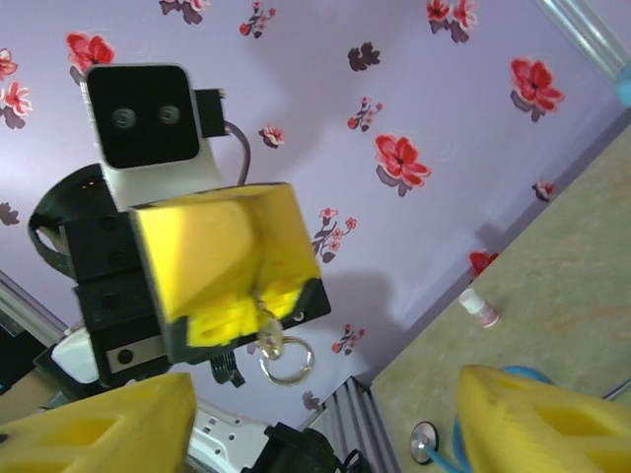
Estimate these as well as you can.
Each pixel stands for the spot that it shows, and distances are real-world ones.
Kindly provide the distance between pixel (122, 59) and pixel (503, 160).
Approx. 27.4 inches
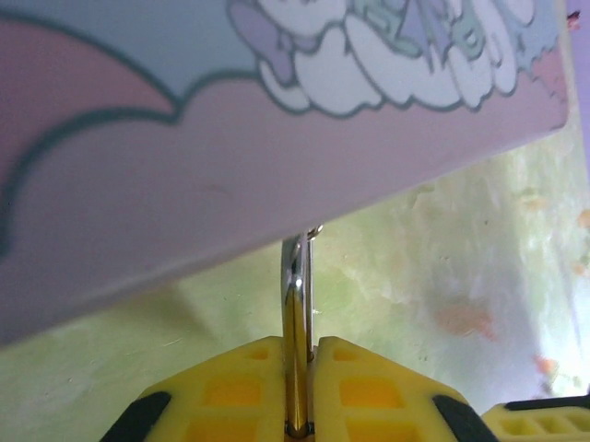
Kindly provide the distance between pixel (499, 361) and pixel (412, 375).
Approx. 8.1 inches
